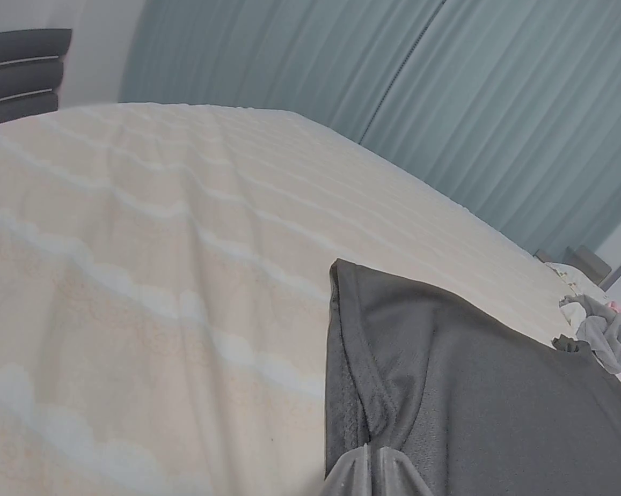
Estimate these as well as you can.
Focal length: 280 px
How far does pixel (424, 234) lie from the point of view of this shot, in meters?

approx. 0.460 m

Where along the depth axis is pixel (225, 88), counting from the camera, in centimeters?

approx. 162.8 cm

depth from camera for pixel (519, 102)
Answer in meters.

approx. 1.194 m

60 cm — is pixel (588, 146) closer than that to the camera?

no

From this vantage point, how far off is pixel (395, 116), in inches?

approx. 56.2 in

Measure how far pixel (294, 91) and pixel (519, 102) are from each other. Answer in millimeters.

approx. 1215 mm

